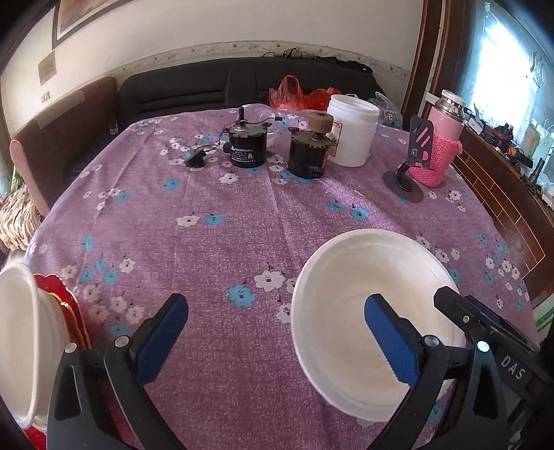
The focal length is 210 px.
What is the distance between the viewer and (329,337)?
5.90 inches

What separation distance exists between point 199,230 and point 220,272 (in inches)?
2.31

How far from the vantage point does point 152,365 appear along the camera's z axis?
0.061 metres

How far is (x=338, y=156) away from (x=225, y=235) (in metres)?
0.223

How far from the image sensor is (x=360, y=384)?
129 mm

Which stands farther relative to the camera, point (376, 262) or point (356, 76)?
point (356, 76)

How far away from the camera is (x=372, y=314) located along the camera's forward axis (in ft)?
0.311

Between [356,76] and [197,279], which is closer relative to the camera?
[197,279]

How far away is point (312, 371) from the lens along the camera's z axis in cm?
10.0

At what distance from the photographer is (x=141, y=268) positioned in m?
0.189

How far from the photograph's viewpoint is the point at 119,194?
0.851ft

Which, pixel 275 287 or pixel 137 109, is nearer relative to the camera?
pixel 275 287

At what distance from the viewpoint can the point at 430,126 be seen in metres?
0.243

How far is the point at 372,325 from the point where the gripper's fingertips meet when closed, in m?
0.063

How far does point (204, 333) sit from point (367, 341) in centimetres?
13.9

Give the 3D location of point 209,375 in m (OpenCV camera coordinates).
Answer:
(-0.053, 0.112, 0.135)

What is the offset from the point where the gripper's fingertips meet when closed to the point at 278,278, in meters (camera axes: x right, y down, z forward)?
(0.002, 0.008, 0.064)

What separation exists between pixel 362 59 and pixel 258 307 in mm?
1762

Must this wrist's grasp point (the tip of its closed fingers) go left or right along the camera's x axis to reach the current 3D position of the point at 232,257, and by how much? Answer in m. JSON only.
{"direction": "left", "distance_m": 0.044}

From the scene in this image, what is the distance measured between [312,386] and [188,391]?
3.82 inches

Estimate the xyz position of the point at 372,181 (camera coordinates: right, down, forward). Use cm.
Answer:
(15.3, -8.3, 31.0)

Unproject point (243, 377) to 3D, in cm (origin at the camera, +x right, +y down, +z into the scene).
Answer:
(-2.5, 11.2, 13.6)

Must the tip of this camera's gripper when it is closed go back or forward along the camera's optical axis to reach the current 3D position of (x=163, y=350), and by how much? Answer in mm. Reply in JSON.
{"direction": "back", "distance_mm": 59}

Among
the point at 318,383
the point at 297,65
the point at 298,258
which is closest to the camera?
the point at 318,383

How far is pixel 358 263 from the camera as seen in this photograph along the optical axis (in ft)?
0.563

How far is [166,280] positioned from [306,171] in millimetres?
227

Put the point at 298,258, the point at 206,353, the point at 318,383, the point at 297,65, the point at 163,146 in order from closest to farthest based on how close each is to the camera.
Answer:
the point at 318,383 < the point at 206,353 < the point at 298,258 < the point at 163,146 < the point at 297,65
